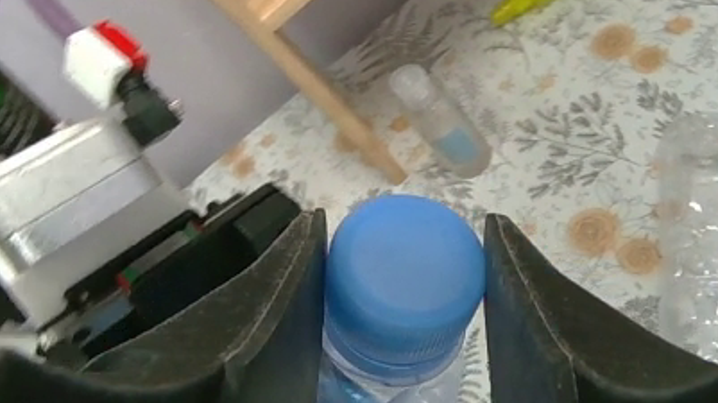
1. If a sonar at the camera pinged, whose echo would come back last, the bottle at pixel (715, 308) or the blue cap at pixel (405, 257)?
the bottle
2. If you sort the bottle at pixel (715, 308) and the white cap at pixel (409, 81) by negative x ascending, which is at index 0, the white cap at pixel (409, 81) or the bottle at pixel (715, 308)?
the bottle
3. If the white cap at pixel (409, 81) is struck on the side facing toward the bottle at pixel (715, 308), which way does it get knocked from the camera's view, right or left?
left
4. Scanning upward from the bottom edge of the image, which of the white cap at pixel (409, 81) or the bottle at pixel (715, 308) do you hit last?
the white cap
